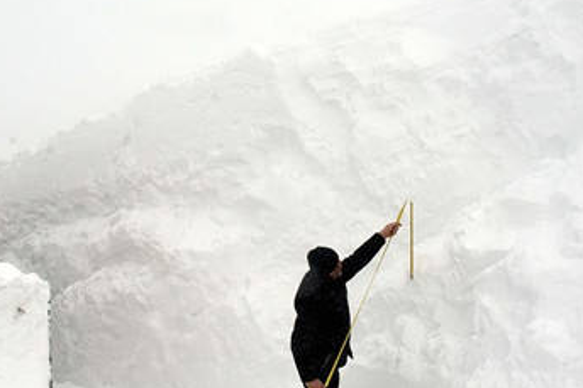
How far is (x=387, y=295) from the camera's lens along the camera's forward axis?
666 cm

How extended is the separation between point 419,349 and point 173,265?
3.24 meters

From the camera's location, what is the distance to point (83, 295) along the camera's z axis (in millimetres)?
8586

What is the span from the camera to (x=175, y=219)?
8659mm

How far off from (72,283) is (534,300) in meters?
5.84

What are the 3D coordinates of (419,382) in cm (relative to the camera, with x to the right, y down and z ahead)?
(97, 143, 565)

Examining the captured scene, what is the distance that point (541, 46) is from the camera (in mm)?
7999

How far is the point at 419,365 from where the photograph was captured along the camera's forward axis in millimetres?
5763

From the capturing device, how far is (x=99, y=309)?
8.37m

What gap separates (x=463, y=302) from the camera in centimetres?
595

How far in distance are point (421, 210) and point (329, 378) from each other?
313 centimetres

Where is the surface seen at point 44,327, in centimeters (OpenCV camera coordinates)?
(-190, 103, 548)

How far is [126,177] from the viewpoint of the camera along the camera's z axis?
375 inches

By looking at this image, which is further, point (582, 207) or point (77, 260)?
point (77, 260)

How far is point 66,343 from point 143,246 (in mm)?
1525

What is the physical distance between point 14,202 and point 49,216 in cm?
103

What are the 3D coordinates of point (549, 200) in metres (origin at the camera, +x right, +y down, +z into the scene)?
(2.09, 0.06, 6.23)

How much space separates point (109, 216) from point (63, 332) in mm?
1661

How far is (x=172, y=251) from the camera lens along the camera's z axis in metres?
8.19
